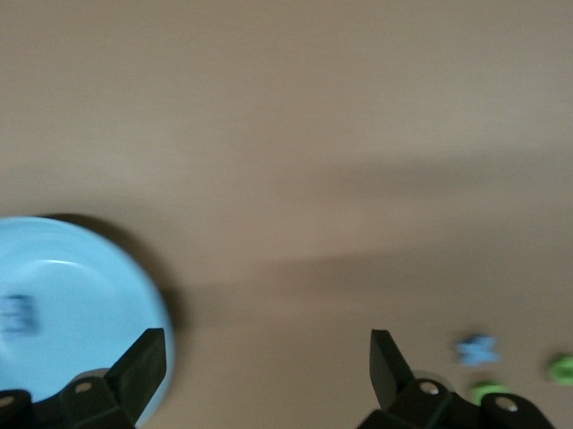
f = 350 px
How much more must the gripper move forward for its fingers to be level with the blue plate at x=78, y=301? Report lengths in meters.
0.118 m ahead.

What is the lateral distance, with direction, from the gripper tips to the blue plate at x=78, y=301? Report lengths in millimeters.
About 164 mm left.

